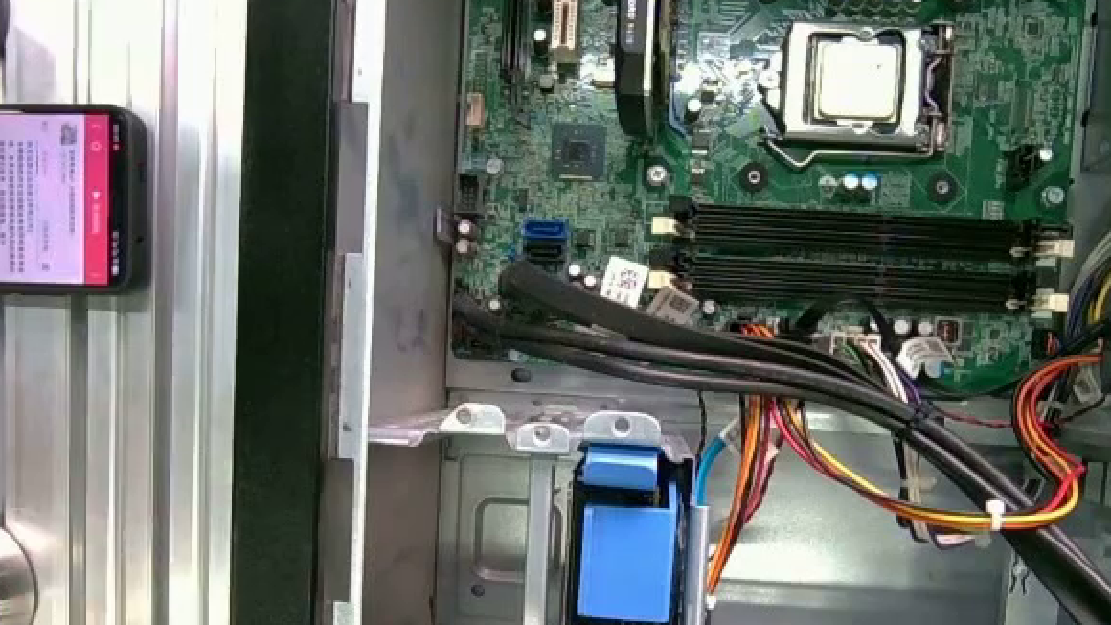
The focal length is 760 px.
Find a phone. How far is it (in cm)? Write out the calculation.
Location: (68, 162)
Edge pixels: (70, 106), (70, 292)
Size in the image = 292 - 106 = 186 px
Real size: about 8.0 cm
Distance from the camera = focal length * real size / size in the image = 760 * 8.0 / 186 = 32.7 cm
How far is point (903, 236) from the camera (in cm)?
29.9
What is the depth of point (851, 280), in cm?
30.1
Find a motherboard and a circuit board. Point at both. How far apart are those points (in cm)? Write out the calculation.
Motherboard: pixel (788, 142), depth: about 30.3 cm
Circuit board: pixel (1018, 43), depth: about 29.8 cm
Offset across the image: about 9.8 cm
Depth offset = 30.3 - 29.8 = 0.5 cm
Total distance = sqrt(offset across the image^2 + depth offset^2) = sqrt(9.8^2 + 0.5^2) = 9.8 cm
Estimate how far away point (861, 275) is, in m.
0.300
